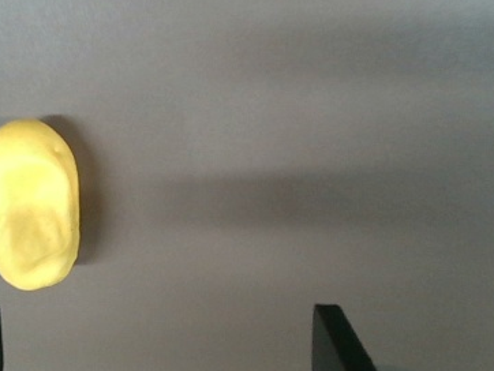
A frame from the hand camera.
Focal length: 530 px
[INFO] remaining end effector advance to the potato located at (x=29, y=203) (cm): 10.1
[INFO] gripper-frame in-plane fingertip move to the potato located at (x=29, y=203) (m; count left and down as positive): (0.070, -0.021)
